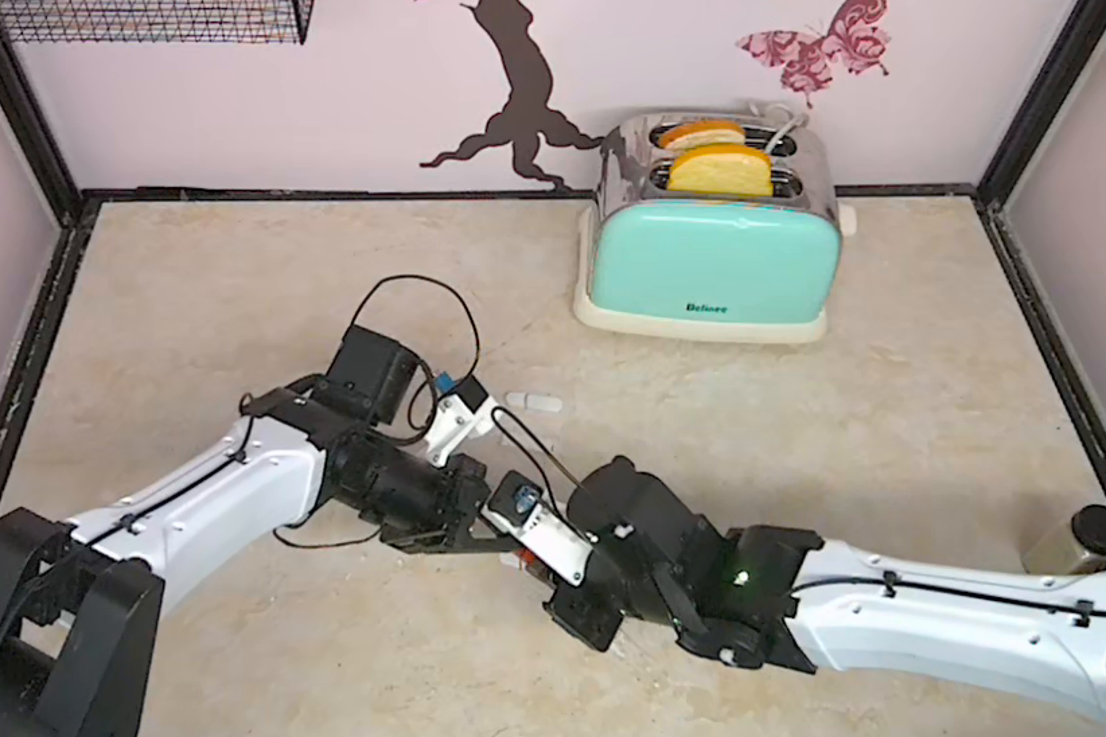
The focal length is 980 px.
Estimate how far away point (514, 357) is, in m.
1.09
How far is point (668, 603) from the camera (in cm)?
62.5
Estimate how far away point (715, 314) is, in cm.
104.0
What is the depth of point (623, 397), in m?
1.05
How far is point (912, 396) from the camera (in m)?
1.05
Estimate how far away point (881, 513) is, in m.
0.96
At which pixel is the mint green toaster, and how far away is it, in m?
(705, 225), 0.972 m
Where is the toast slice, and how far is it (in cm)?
(723, 170), 98.2 cm
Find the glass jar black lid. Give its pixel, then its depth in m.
(1099, 527), 0.845 m
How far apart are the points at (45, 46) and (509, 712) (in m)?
0.87
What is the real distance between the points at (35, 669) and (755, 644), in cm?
40.2
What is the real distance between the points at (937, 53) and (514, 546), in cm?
78.8
